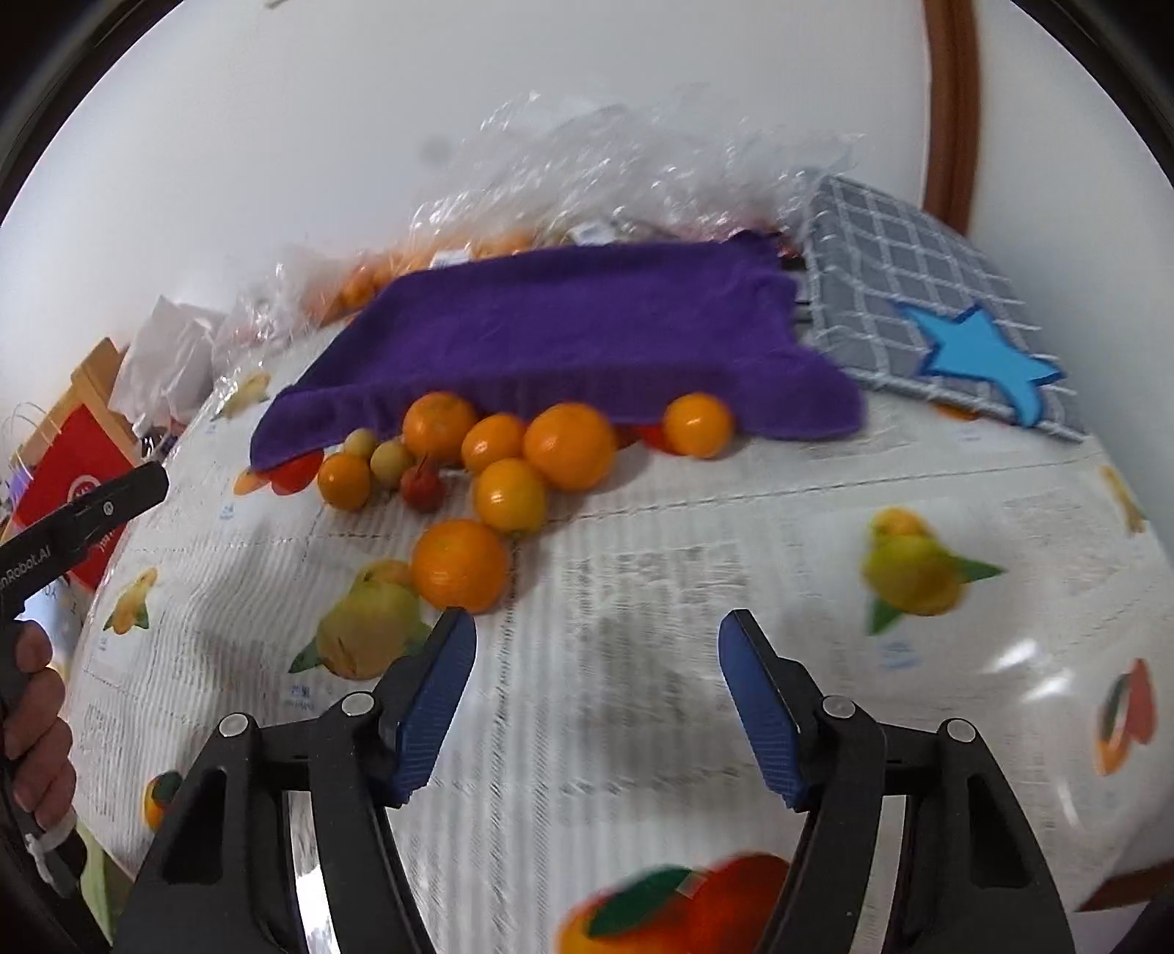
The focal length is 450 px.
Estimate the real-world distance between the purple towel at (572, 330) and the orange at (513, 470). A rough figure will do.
17 centimeters
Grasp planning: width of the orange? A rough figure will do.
That'd be about 3 centimeters.
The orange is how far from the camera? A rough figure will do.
19 centimeters.
